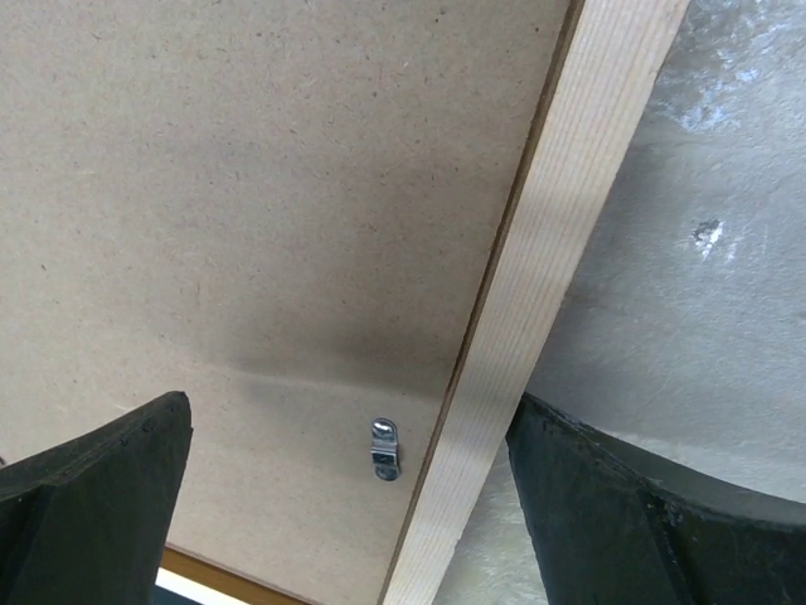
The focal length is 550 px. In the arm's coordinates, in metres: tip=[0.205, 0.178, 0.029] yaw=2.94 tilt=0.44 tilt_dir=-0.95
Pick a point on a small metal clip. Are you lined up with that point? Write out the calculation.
Small metal clip: pixel (384, 431)
Where the gripper would land: (357, 384)
Offset right in the image ~ 0.008 m
Offset up in the image ~ -0.016 m
Image right, in the arm's axes = (cos(yaw), sin(yaw)) = (cos(2.94), sin(2.94)) = (-0.980, 0.200)
Image up, in the arm's axes = (-sin(yaw), cos(yaw)) = (-0.200, -0.980)
Move = offset right * image right + offset up * image up = 0.008 * (-0.980, 0.200) + (-0.016) * (-0.200, -0.980) = (-0.005, 0.017) m
Goal = tip + move = (0.205, 0.178) + (-0.005, 0.017) = (0.200, 0.195) m
Distance to move = sqrt((-0.005)**2 + 0.017**2) = 0.018 m
Lined up (within 0.02 m)? 0.018 < 0.02, so yes
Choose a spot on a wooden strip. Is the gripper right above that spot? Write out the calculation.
Wooden strip: pixel (618, 32)
Where the gripper would land: (357, 384)
Offset right in the image ~ 0.047 m
Offset up in the image ~ 0.092 m
Image right, in the arm's axes = (cos(yaw), sin(yaw)) = (cos(2.94), sin(2.94)) = (-0.980, 0.200)
Image up, in the arm's axes = (-sin(yaw), cos(yaw)) = (-0.200, -0.980)
Move = offset right * image right + offset up * image up = 0.047 * (-0.980, 0.200) + 0.092 * (-0.200, -0.980) = (-0.064, -0.081) m
Goal = tip + move = (0.205, 0.178) + (-0.064, -0.081) = (0.141, 0.097) m
Distance to move = sqrt((-0.064)**2 + (-0.081)**2) = 0.103 m
Lined up (within 0.02 m)? 0.103 >= 0.02, so no
